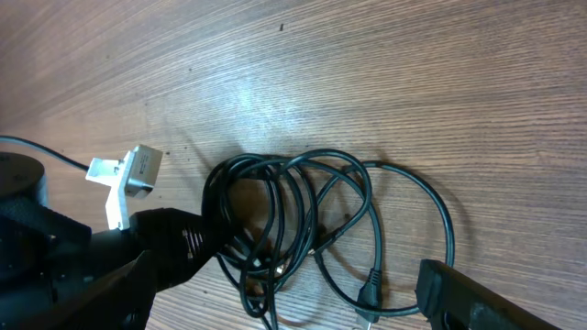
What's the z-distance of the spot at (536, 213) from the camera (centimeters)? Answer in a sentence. The spot at (536, 213) has a depth from the camera of 19.6 cm.
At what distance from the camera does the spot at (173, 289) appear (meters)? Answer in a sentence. The camera is separated from the spot at (173, 289) by 0.398 m.
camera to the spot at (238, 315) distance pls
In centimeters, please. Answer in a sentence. The spot at (238, 315) sits 34.2 cm from the camera.
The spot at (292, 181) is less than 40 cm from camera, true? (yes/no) yes
